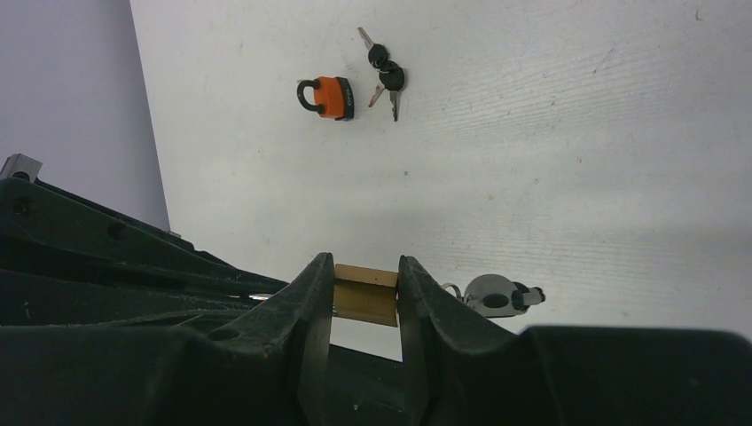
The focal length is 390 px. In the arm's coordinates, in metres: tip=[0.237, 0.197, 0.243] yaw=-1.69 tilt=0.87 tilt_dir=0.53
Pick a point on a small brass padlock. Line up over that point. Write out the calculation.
Small brass padlock: pixel (365, 293)
Going straight down, the gripper lands at: (527, 185)
Offset right in the picture ≈ -0.001 m
Offset up in the picture ≈ -0.014 m
Picture right, in the arm's axes = (cos(yaw), sin(yaw)) = (cos(-1.69), sin(-1.69)) = (-0.119, -0.993)
Picture up, in the arm's axes = (-sin(yaw), cos(yaw)) = (0.993, -0.119)
Move = offset right × picture right + offset up × picture up = -0.001 × (-0.119, -0.993) + (-0.014) × (0.993, -0.119) = (-0.014, 0.003) m
New position = tip + move = (0.237, 0.197) + (-0.014, 0.003) = (0.223, 0.200) m
Length of the move = √((-0.014)² + 0.003²) = 0.014 m
Lined up to begin with (within 0.02 m)? 0.014 < 0.02, so yes
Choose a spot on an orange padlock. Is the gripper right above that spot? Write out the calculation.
Orange padlock: pixel (328, 97)
Going straight down, the gripper lands at: (527, 185)
Offset right in the picture ≈ -0.198 m
Offset up in the picture ≈ 0.081 m
Picture right, in the arm's axes = (cos(yaw), sin(yaw)) = (cos(-1.69), sin(-1.69)) = (-0.119, -0.993)
Picture up, in the arm's axes = (-sin(yaw), cos(yaw)) = (0.993, -0.119)
Move = offset right × picture right + offset up × picture up = -0.198 × (-0.119, -0.993) + 0.081 × (0.993, -0.119) = (0.104, 0.187) m
New position = tip + move = (0.237, 0.197) + (0.104, 0.187) = (0.341, 0.384) m
Length of the move = √(0.104² + 0.187²) = 0.214 m
Lined up (within 0.02 m)? 0.214 ≥ 0.02, so no
